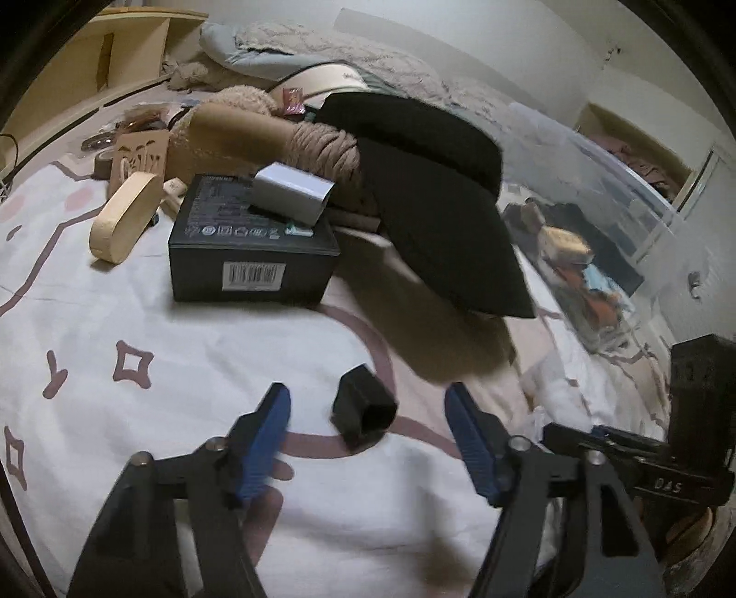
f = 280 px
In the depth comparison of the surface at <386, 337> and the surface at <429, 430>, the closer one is the surface at <429, 430>.
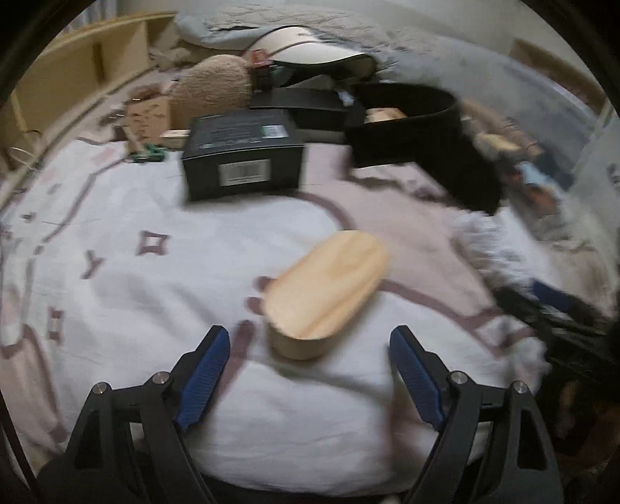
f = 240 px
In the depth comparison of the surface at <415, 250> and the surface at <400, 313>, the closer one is the surface at <400, 313>.
